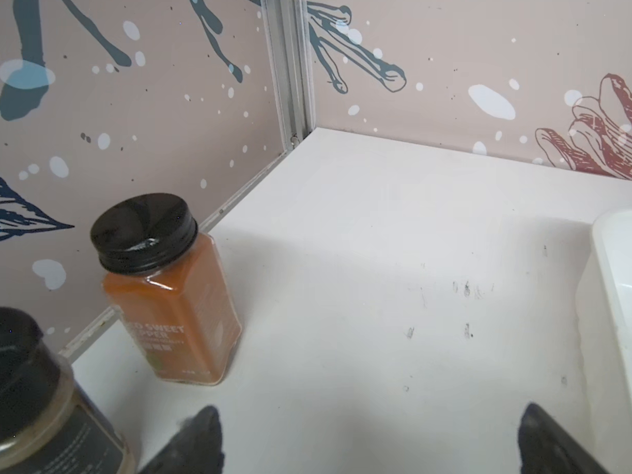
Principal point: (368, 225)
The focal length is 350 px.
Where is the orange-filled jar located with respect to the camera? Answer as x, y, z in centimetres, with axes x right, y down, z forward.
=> -9.5, 2.8, 16.5
